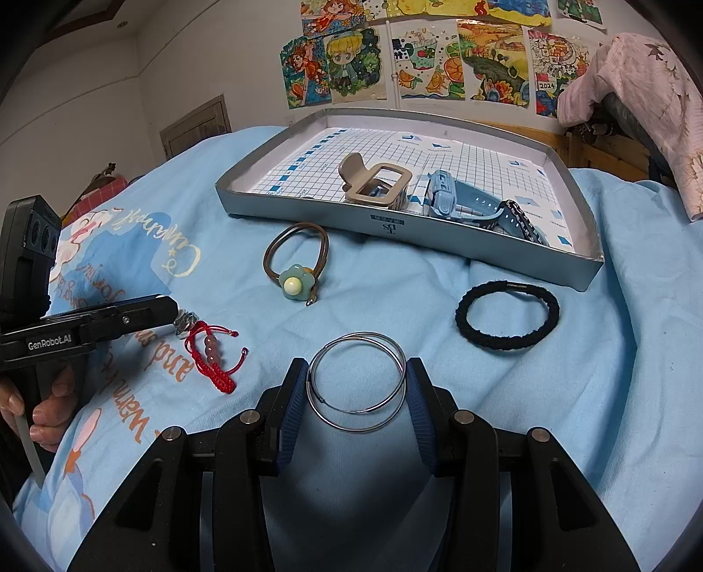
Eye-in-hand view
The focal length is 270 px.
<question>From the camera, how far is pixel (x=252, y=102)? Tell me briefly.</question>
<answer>It's roughly 110.0 centimeters from the lens.</answer>
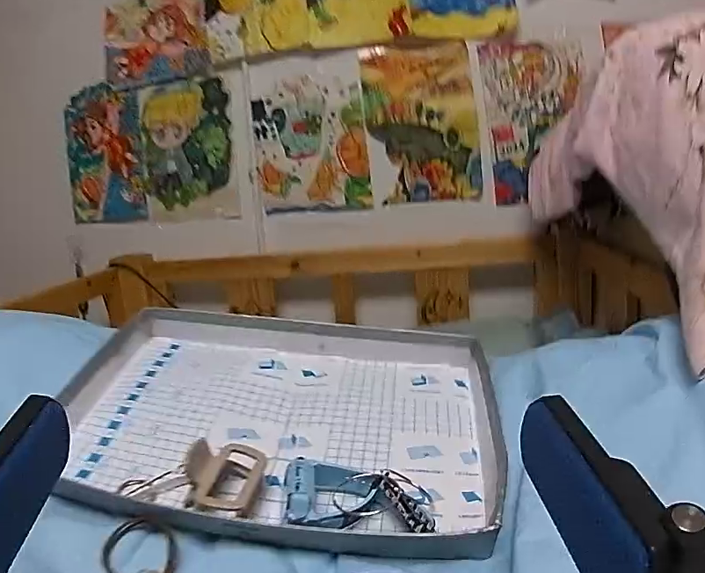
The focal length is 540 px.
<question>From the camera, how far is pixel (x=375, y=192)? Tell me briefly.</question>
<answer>It's roughly 122.1 centimeters from the lens.</answer>
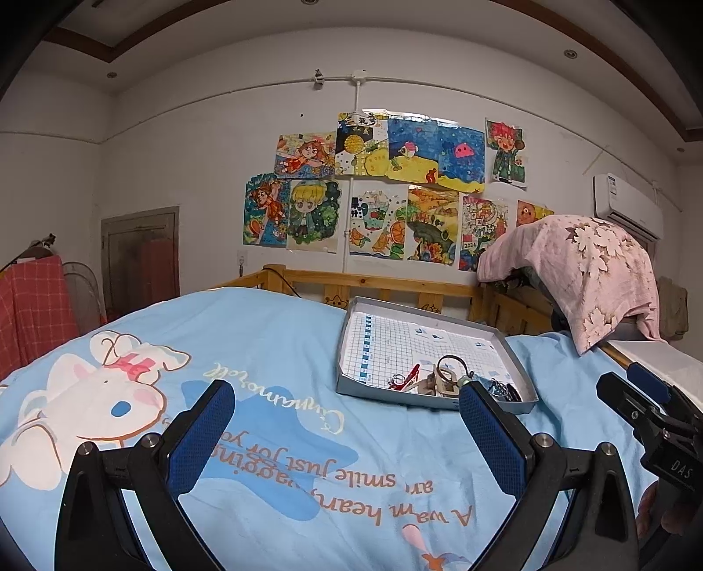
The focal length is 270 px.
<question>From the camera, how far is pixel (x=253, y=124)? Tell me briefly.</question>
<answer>It's roughly 115.3 centimeters from the lens.</answer>
